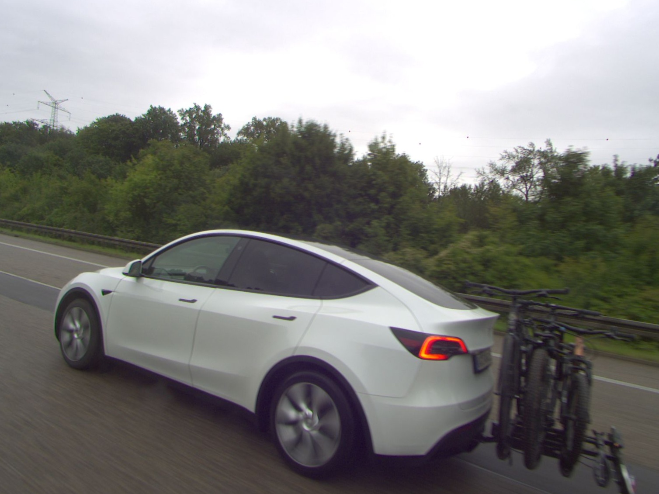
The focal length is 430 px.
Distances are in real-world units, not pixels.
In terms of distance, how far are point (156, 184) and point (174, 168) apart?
1.64 meters

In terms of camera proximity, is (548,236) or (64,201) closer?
(548,236)

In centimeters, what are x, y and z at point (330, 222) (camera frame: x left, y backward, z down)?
(-3, -2207, -117)

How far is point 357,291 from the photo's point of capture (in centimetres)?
305

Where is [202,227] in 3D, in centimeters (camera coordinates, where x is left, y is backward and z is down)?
(689, -2353, -102)

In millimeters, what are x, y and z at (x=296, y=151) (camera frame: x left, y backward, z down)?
(1575, -20473, -4314)

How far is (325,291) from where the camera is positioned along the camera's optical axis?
3059 mm

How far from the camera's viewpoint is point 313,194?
19320 millimetres

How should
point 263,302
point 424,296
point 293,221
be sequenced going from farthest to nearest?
point 293,221, point 263,302, point 424,296

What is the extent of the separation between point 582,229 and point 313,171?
11.6 metres

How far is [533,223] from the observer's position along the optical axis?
18275 millimetres

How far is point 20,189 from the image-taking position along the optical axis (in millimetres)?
35734

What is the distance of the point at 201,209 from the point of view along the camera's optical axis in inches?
932

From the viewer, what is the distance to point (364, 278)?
3.10 metres

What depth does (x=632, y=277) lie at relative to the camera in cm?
1488

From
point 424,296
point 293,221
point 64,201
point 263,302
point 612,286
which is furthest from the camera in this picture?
point 64,201

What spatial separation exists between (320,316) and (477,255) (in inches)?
567

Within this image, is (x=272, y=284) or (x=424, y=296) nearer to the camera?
(x=424, y=296)

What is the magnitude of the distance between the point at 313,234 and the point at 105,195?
20.2 meters

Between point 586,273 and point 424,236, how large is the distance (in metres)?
6.45

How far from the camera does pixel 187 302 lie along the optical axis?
3644mm

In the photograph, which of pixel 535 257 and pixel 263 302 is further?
pixel 535 257

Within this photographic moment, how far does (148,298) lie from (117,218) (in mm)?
28487
